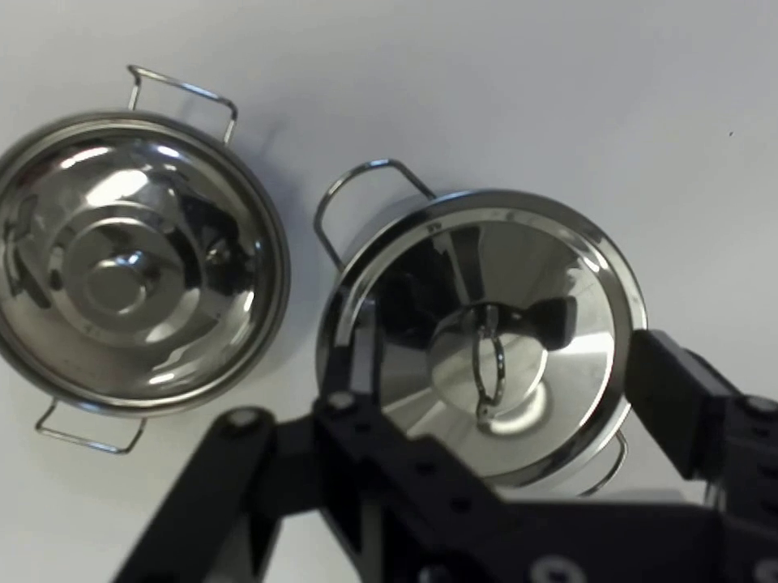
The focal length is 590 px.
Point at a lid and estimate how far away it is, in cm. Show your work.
Position in the image: (129, 256)
Edge pixels: (59, 397), (193, 129)
Size in pixels = sqrt((193 - 59)^2 + (397 - 129)^2) = 300 px
Actual size ≈ 10.2 cm
Distance = focal length * actual size / size in pixels = 590 * 10.2 / 300 = 20.1 cm
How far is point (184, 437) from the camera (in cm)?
24.9
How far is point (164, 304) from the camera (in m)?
0.194
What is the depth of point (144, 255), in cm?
18.8
